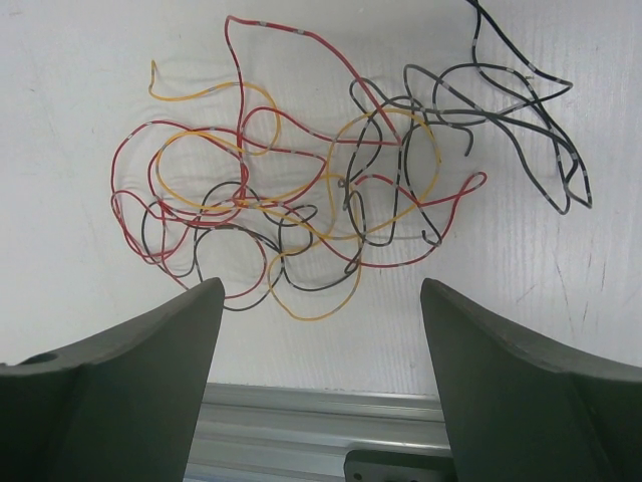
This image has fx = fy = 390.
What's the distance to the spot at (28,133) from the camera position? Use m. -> Estimated at 0.279 metres.
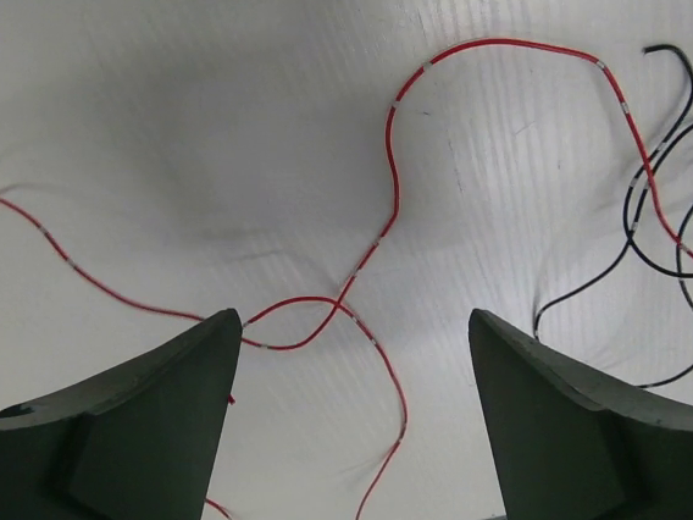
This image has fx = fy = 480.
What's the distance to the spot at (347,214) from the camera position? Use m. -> Estimated at 0.165 metres.
